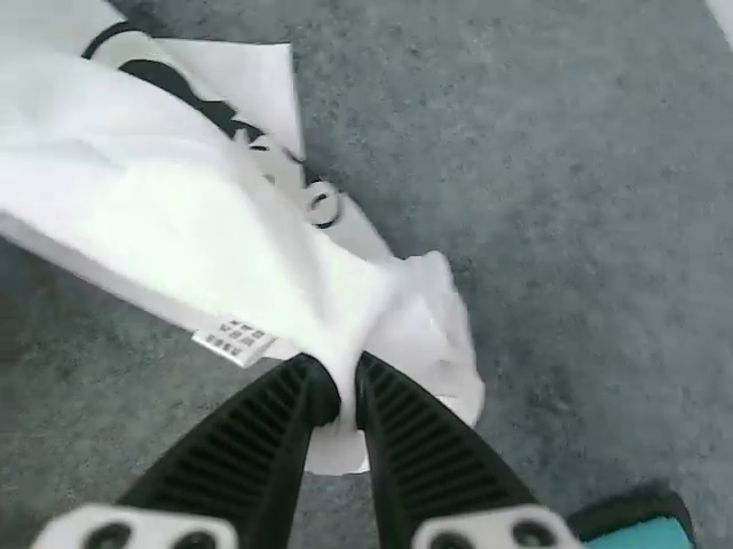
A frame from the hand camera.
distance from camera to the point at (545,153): 32.2 cm
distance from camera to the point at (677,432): 35.6 cm
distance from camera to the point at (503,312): 32.0 cm
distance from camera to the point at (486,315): 31.8 cm
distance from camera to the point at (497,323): 32.0 cm
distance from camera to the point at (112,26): 24.0 cm
